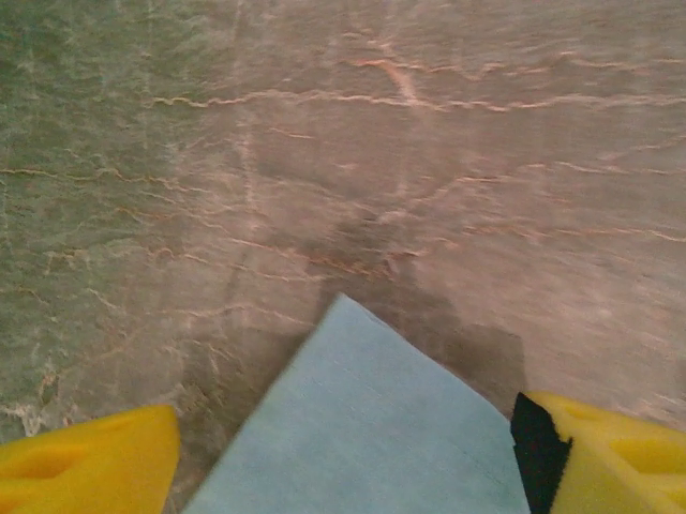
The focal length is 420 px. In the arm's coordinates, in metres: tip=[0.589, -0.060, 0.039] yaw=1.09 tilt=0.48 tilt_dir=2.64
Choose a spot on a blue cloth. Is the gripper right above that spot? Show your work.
Blue cloth: at (366, 428)
Spot straight below the gripper: (343, 391)
Gap right in the image: about 0.006 m
Gap up in the image: about -0.010 m
Image right, in the arm's axes = (cos(yaw), sin(yaw)) = (cos(1.09), sin(1.09)) = (0.462, 0.887)
Image up, in the arm's axes = (-sin(yaw), cos(yaw)) = (-0.887, 0.462)
Move = gap right * image right + gap up * image up = 0.006 * (0.462, 0.887) + (-0.010) * (-0.887, 0.462) = (0.012, 0.001) m
Goal = tip + move = (0.589, -0.060) + (0.012, 0.001) = (0.601, -0.059) m
Length of the move = sqrt(0.012^2 + 0.001^2) = 0.012 m
Lined up (within 0.02 m)? 0.012 < 0.02, so yes
